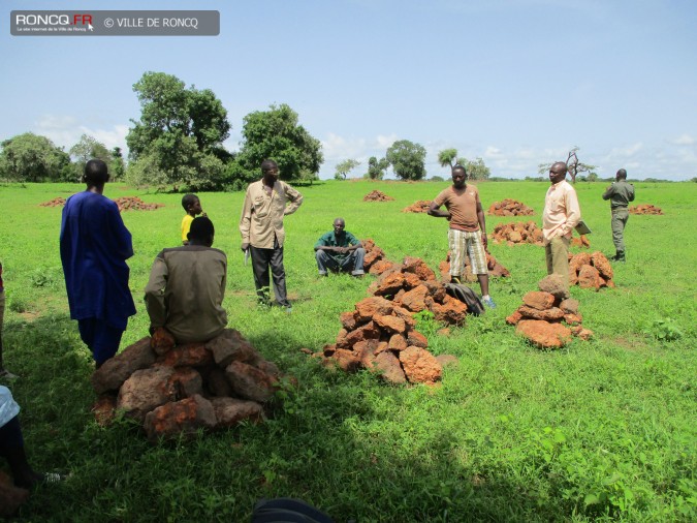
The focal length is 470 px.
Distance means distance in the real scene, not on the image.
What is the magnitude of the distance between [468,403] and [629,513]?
154 centimetres

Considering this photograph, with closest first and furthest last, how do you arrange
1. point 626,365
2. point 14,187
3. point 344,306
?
point 626,365 → point 344,306 → point 14,187

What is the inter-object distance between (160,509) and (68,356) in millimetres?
3077

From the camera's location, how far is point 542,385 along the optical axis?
4.54 metres

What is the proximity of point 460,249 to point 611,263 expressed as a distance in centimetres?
592

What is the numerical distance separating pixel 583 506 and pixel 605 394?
5.74 ft

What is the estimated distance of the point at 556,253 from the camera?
7164 millimetres

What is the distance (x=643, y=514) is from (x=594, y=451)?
599 mm

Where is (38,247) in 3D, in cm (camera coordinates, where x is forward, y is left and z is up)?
(1344, 880, 40)

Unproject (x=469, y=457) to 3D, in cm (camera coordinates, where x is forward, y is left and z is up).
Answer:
(345, -88, -143)

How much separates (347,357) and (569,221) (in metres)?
4.10

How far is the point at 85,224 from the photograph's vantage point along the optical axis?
414 centimetres

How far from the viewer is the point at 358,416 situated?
402cm

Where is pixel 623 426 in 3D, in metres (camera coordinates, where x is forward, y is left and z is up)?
(3.68, -2.14, -1.28)

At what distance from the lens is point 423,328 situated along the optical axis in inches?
241

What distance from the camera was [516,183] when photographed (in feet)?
171

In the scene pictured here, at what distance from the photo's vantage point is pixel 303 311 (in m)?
7.13

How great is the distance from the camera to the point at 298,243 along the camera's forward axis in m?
14.1

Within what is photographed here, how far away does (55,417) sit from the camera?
13.3ft

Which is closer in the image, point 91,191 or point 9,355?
point 91,191

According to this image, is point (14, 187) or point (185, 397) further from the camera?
point (14, 187)

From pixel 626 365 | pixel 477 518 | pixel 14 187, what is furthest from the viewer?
pixel 14 187

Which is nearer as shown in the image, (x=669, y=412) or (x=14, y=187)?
(x=669, y=412)
